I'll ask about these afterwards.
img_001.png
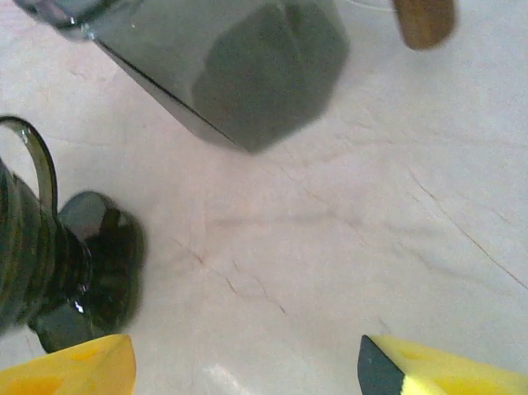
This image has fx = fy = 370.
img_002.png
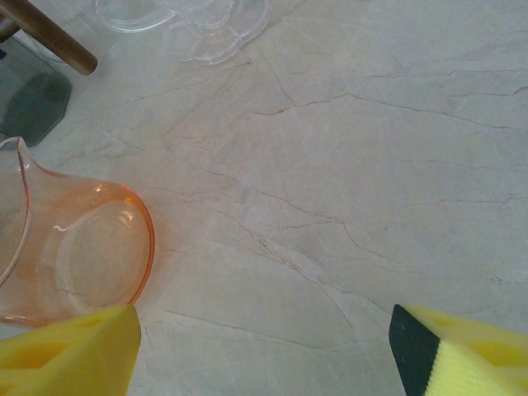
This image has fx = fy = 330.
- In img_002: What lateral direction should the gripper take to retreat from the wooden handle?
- right
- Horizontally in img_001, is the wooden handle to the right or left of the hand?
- right
